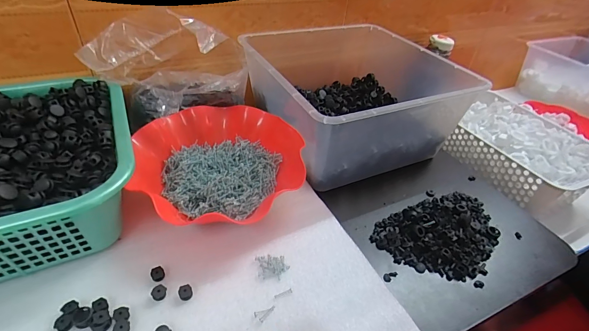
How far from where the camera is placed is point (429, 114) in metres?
0.479

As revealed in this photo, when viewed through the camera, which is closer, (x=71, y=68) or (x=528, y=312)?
(x=71, y=68)

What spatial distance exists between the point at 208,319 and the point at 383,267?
20.4cm

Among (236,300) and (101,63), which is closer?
(236,300)

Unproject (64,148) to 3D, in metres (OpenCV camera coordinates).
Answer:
(-0.268, -0.020, 0.378)

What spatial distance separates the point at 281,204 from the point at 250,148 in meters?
0.103

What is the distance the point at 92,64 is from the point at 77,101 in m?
0.057

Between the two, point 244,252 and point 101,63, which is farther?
point 101,63

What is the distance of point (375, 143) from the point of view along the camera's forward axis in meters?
0.455

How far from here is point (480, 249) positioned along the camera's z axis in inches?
15.78

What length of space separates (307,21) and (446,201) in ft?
1.294

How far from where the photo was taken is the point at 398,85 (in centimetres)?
63.5

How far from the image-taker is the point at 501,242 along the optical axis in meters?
0.414

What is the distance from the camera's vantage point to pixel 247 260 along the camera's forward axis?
36.5 cm

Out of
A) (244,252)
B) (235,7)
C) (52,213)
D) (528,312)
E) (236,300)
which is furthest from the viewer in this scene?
(528,312)

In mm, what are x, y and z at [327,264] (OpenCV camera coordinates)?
(37, 112, 365)

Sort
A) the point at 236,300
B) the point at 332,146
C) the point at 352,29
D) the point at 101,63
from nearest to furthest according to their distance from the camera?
the point at 236,300 → the point at 332,146 → the point at 101,63 → the point at 352,29

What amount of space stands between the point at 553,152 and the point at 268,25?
551 mm

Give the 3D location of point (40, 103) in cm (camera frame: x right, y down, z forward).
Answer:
(-32.9, -8.0, 41.9)

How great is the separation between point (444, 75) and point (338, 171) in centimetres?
25.9

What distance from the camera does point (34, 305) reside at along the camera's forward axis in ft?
1.028

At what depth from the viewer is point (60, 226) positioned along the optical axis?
0.991 ft

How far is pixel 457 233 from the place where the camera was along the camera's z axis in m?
0.408
